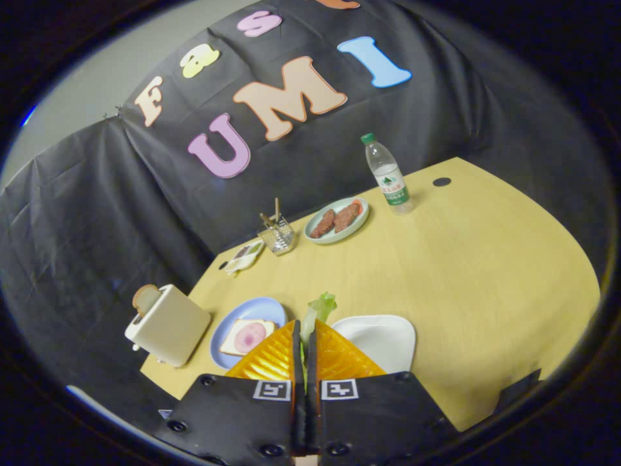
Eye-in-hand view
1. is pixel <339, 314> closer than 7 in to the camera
no
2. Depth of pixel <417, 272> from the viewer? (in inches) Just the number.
13.3
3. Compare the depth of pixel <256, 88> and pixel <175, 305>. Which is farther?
pixel <256, 88>
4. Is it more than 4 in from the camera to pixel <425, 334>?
yes
